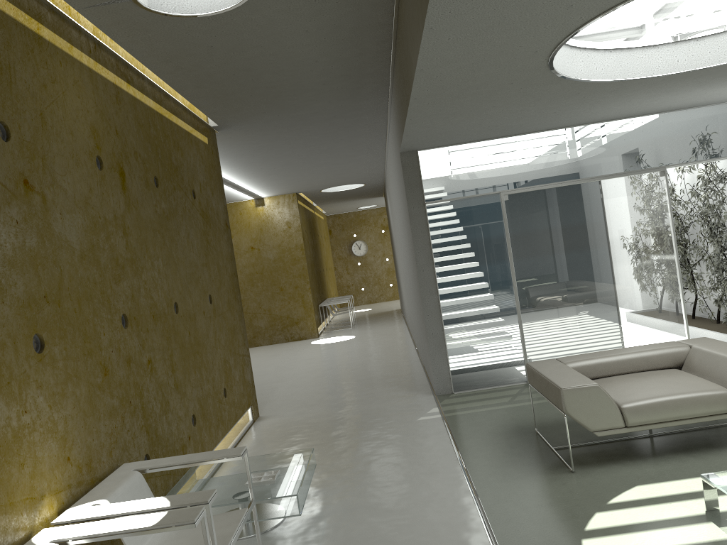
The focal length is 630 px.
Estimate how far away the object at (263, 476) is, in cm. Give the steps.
Edge pixels: (251, 474), (279, 471)
Real span: about 18.6 cm
Span in pixels = sqrt((279 - 251)^2 + (474 - 471)^2) = 28 px
Depth = focal length * real span / span in pixels = 630 * 18.6 / 28 = 418.5 cm
